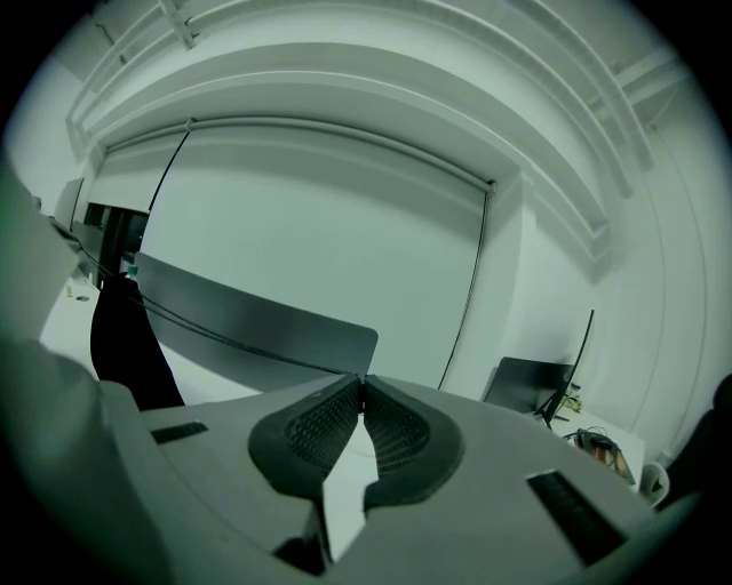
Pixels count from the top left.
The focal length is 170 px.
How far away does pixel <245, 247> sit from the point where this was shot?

59.3cm.

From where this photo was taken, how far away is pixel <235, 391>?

35.0cm.

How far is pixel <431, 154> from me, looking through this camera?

64.7cm.

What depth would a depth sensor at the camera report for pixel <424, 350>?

68.8cm.

